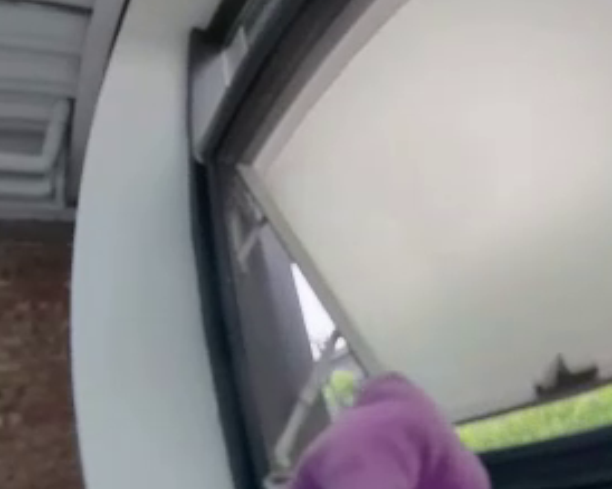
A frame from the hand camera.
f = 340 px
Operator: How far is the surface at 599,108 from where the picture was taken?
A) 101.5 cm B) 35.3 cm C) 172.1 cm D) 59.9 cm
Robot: B) 35.3 cm
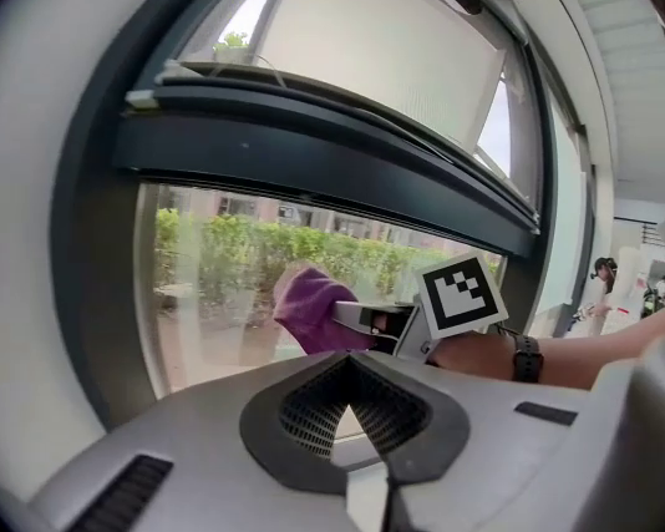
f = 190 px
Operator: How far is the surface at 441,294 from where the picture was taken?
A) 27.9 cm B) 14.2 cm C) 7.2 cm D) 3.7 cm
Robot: B) 14.2 cm
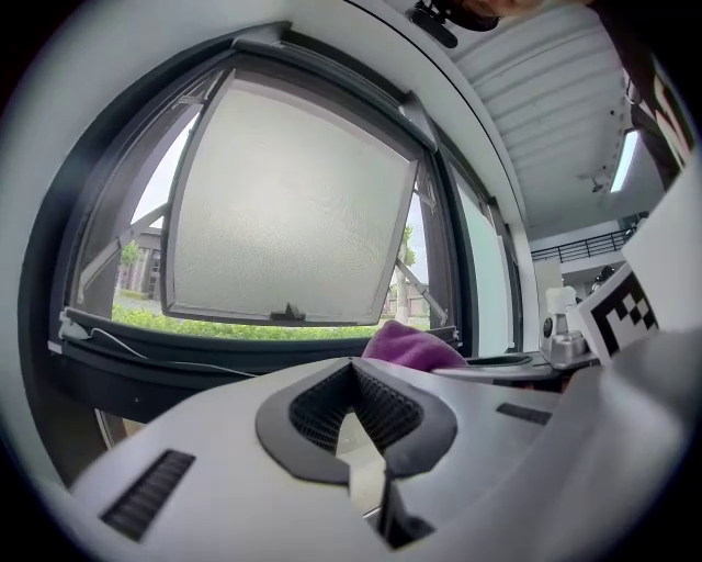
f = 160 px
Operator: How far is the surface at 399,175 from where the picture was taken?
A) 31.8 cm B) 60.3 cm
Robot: B) 60.3 cm
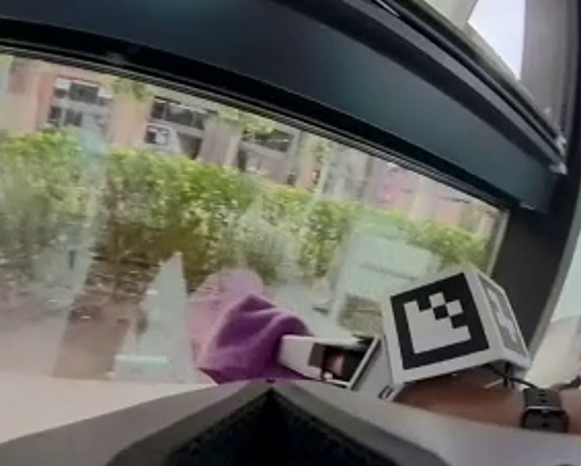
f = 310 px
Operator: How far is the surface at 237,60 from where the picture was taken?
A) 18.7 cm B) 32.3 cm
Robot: A) 18.7 cm
